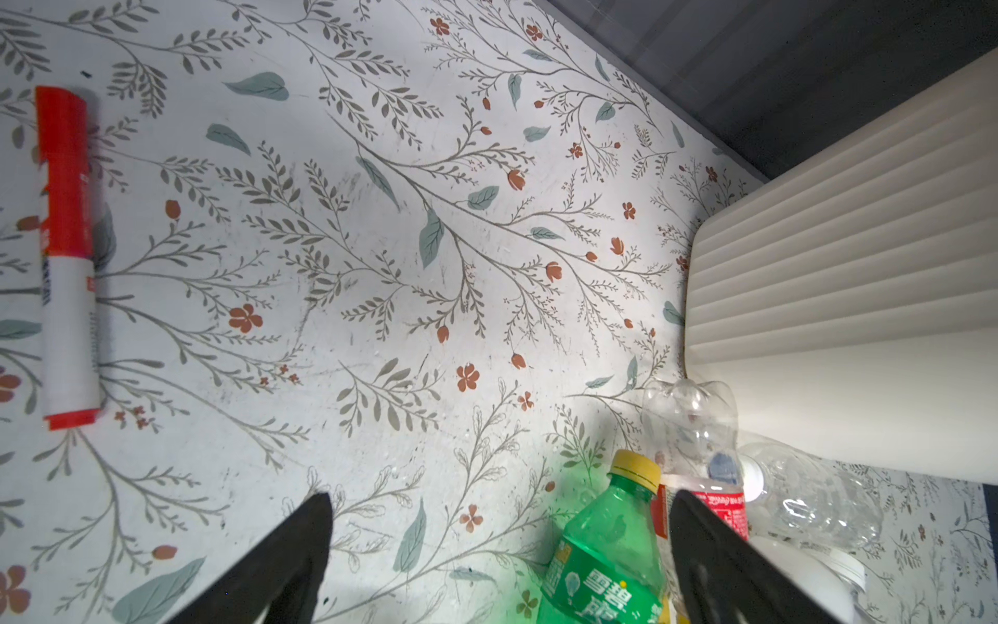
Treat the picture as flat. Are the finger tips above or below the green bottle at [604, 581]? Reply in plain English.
The finger tips appear above the green bottle at [604, 581] in the picture.
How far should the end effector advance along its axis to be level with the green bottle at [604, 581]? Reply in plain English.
The fingertips would draw even with the green bottle at [604, 581] after a forward move of 0.043 m.
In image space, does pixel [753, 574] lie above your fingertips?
No.
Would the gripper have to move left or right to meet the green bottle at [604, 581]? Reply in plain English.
Measured against the claw, the green bottle at [604, 581] lies right.
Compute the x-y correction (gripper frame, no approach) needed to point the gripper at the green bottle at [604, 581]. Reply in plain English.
Aligning the claw with the green bottle at [604, 581] in the tool frame takes 0.057 m right and 0.113 m down.
